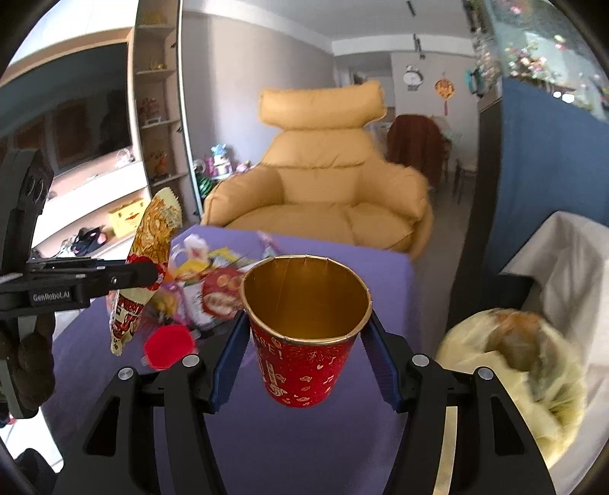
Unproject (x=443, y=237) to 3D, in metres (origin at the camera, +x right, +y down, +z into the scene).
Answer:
(1.073, -0.148, 1.603)

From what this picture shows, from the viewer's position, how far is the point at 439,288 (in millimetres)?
1115

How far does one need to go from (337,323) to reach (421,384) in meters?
0.079

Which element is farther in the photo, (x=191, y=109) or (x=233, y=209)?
(x=191, y=109)

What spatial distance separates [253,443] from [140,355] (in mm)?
199

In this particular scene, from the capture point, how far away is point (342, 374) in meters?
0.235

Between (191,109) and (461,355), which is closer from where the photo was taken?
(461,355)

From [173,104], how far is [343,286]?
7.188 feet

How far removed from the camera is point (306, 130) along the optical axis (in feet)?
3.470

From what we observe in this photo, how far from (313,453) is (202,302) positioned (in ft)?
0.731

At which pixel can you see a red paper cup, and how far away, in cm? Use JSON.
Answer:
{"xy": [305, 343], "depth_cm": 8.8}

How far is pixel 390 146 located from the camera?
1.830 metres

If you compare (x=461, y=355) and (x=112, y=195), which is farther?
(x=112, y=195)

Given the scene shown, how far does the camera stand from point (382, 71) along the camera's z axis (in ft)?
12.016

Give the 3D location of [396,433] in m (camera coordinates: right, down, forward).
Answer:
(0.089, 0.173, 0.169)

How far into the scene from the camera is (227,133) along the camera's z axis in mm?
2224

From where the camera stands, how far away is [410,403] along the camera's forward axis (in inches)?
2.44

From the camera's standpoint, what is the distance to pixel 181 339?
0.793ft

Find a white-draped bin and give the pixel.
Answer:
[563,267]
